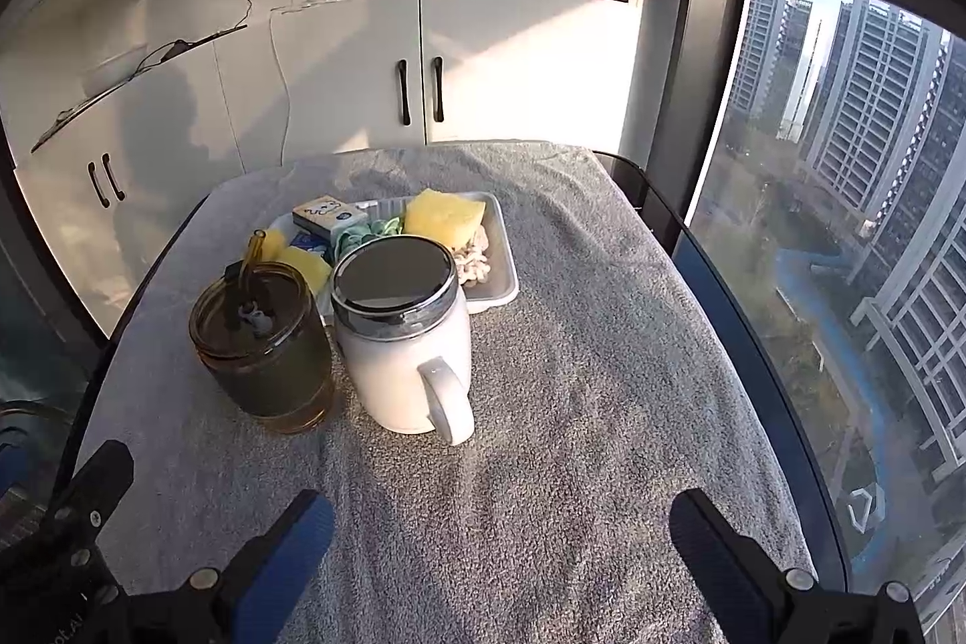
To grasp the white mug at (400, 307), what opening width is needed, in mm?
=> 80
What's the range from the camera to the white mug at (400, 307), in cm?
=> 20.7
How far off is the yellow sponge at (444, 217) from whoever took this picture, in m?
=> 0.363
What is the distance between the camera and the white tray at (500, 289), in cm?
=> 35.6
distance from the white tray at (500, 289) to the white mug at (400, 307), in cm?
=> 16.2
